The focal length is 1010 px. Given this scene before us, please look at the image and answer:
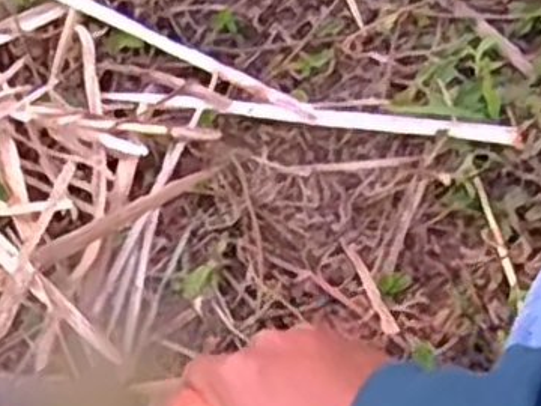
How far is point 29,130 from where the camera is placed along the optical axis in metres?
0.690

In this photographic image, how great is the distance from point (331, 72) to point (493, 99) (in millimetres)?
124

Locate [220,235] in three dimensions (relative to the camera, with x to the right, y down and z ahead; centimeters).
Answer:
(-3.4, 2.1, 67.0)

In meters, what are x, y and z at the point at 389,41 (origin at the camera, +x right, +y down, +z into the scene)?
(0.090, -0.122, 0.764)

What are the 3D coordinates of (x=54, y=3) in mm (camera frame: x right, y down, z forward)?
(-163, -150, 748)

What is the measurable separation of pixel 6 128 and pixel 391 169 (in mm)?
268

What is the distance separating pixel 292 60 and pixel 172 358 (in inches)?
9.89

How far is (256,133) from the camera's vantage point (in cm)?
73.3

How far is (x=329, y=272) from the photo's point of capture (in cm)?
66.5

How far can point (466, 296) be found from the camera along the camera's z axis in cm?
65.0

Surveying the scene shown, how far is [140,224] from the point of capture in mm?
661

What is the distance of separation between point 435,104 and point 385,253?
12.1cm

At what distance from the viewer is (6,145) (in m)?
0.683

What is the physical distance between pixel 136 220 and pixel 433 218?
201mm

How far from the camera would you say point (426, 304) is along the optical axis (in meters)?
0.646

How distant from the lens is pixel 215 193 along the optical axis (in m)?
0.694

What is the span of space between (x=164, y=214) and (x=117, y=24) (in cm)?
15.5

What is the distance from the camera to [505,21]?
776 mm
